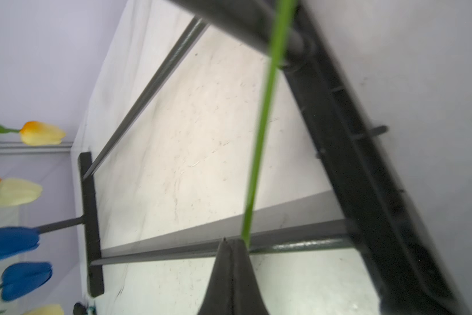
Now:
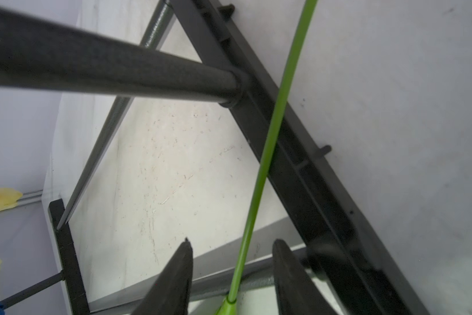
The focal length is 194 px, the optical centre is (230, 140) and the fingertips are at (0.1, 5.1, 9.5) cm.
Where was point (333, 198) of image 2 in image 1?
[386, 174]
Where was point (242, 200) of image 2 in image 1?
[276, 172]
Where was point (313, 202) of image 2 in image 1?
[365, 174]
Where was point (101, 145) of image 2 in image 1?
[141, 104]
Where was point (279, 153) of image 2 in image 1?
[335, 122]
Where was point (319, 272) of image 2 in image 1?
[359, 244]
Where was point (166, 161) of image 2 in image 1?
[203, 127]
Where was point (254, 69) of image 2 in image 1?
[320, 40]
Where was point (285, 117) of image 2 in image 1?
[347, 90]
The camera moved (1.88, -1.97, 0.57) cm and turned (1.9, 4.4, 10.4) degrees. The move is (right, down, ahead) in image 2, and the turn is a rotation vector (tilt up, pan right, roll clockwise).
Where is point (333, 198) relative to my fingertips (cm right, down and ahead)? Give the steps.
Match in image 1: (386, 174)
Lens distortion: small
With the camera's turn undone = (386, 174) rotated by (-1.9, -4.4, -10.4) degrees = (367, 153)
Disparity in y = 153 - 198 = -45 px
Pixels from centre = 153 - 140 = 13 px
Depth = (focal length * move down - pixels from centre * move ahead) / disparity = (194 * (-1.97) - 13 * 0.57) / (-45) = (-382.18 - 7.41) / (-45) = -389.59 / (-45) = 8.7 cm
Right of the camera ~ 4.6 cm
Down from the camera ~ 2.4 cm
From the fingertips = (right, down, depth) - fingertips = (4.6, 2.4, 8.7) - (0.1, 5.1, 9.5) = (4.5, -2.7, -0.8) cm
Between the fingers? no
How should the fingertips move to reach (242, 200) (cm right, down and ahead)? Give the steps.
Match in image 1: (276, 172)
Lens distortion: small
With the camera's turn undone = (276, 172) rotated by (-1.9, -4.4, -10.4) degrees = (266, 171)
Disparity in y = 171 - 200 = -29 px
Pixels from centre = 171 - 140 = 31 px
Depth = (focal length * move down - pixels from centre * move ahead) / disparity = (194 * (-1.97) - 31 * 0.57) / (-29) = (-382.18 - 17.67) / (-29) = -399.85 / (-29) = 13.8 cm
Right of the camera ~ 0.9 cm
Down from the camera ~ 4.0 cm
From the fingertips = (right, down, depth) - fingertips = (0.9, 4.0, 13.8) - (0.1, 5.1, 9.5) = (0.8, -1.1, 4.3) cm
Between the fingers? no
